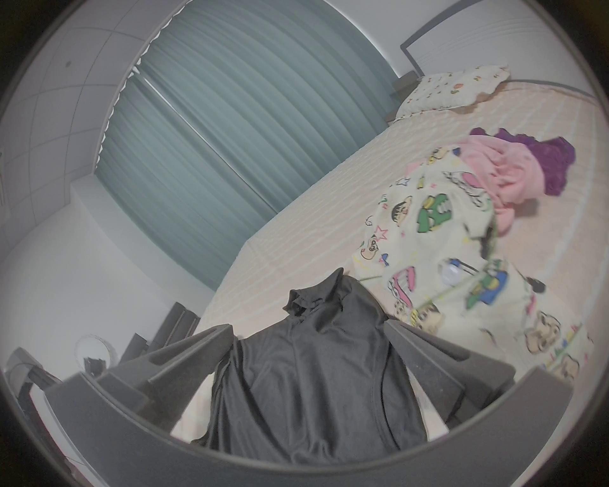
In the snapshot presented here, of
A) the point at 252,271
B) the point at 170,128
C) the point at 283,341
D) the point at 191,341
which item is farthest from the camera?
the point at 170,128

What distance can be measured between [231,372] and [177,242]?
2169 mm

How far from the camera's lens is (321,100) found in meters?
1.08

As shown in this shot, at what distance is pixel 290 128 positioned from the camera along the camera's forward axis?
1.21 metres

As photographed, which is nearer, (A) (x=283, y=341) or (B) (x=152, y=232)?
(A) (x=283, y=341)

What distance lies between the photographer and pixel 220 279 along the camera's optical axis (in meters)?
2.15

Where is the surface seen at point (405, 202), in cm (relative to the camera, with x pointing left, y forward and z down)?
(-15.0, 21.6, -6.2)

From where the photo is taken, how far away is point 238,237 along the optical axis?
1784mm

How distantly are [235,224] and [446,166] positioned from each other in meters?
1.81

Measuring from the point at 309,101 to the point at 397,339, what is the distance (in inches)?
62.33

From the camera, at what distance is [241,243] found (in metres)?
1.83

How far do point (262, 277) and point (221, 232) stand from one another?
1.44 m

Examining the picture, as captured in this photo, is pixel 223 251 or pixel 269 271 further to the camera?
pixel 223 251

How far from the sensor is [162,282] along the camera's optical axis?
5.629ft

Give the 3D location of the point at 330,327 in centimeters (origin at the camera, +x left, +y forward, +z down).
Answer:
(-4.0, 23.4, 12.8)

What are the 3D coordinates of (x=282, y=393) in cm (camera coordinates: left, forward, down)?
(3.3, 20.0, 23.3)

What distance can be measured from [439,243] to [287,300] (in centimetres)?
33.3

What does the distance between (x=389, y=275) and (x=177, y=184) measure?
206.7 cm

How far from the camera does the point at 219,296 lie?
0.84 meters

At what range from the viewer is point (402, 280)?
0.500 feet

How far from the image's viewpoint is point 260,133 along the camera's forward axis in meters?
1.23

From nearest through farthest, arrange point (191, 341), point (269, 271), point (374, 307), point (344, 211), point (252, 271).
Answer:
point (191, 341) → point (374, 307) → point (344, 211) → point (269, 271) → point (252, 271)

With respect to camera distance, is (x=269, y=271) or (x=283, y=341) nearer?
(x=283, y=341)
